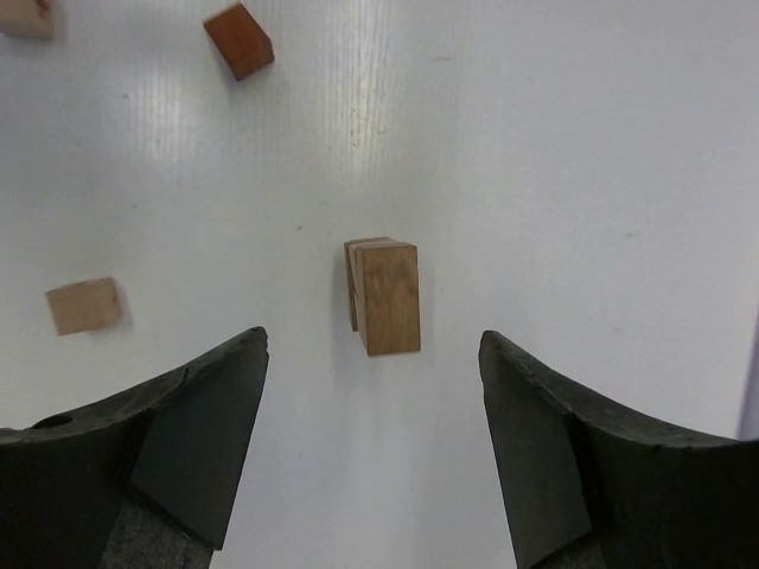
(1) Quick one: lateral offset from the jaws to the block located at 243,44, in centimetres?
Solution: left 8.6 cm
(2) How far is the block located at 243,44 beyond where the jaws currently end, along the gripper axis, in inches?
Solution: 8.4 in
